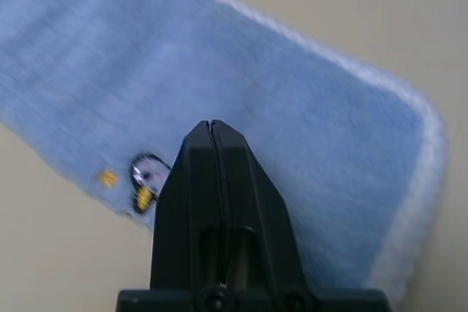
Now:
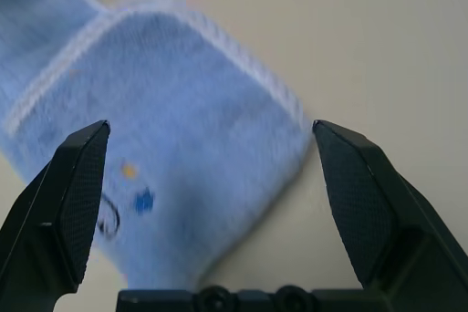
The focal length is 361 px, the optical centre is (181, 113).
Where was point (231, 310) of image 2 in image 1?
on the gripper
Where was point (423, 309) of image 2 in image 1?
on the gripper
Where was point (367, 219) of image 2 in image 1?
on the gripper
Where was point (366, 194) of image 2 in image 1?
on the gripper
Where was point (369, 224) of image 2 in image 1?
on the gripper
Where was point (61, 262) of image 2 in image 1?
on the gripper
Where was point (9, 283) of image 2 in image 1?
on the gripper
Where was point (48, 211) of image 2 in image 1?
on the gripper
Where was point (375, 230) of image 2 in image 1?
on the gripper
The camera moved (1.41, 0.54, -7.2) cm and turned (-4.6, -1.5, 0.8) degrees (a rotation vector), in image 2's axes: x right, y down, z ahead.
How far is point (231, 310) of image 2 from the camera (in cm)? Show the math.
Same point in image 1: it moves with the camera, so can't triangulate
Depth by eye ≈ 5.8 cm
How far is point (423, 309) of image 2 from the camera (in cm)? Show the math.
Same point in image 1: it moves with the camera, so can't triangulate
Depth by eye ≈ 7.4 cm
